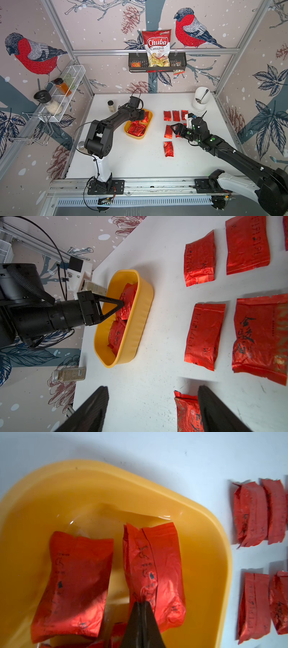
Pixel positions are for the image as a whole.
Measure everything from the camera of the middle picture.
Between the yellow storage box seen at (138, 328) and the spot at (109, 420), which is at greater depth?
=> the spot at (109, 420)
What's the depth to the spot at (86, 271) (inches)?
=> about 11.2 in
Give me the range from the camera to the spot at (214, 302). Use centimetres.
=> about 21.2 cm
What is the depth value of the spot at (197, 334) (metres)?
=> about 0.211 m
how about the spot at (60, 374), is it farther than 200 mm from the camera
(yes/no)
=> yes
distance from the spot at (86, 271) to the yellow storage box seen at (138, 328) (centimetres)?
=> about 17.0 cm
